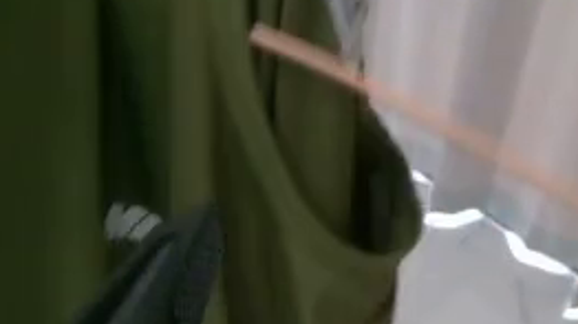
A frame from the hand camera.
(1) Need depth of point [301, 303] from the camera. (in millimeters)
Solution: 422 mm
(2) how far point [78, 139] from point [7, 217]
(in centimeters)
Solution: 7.1 cm
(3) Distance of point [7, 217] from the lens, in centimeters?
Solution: 43.5 cm
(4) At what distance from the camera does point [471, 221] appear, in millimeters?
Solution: 1672 mm
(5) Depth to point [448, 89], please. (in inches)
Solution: 59.9 in
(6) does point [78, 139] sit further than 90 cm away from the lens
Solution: No
